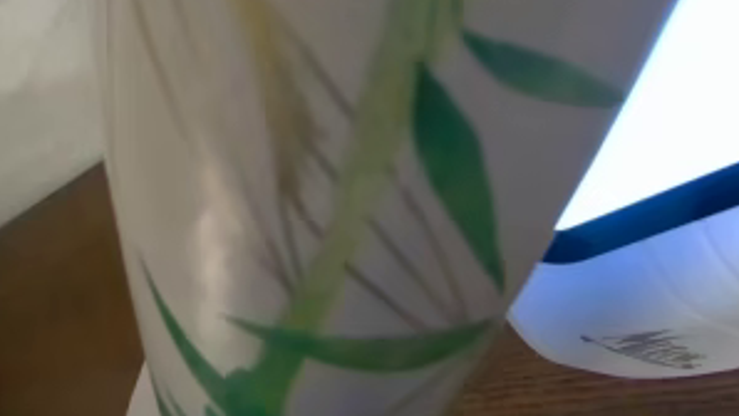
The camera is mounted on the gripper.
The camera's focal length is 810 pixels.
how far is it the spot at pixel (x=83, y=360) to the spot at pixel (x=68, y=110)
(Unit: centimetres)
14.1 centimetres.
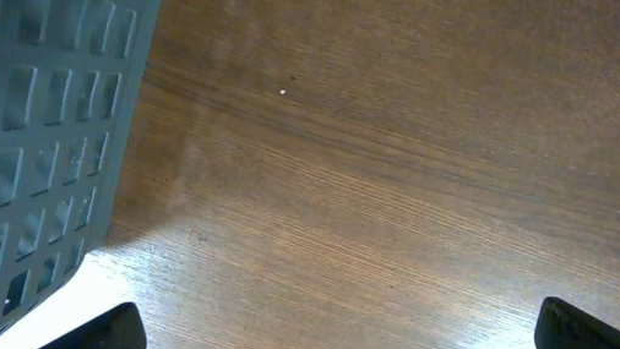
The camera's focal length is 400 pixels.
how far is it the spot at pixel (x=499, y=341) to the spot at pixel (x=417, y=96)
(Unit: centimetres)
18.9 centimetres.
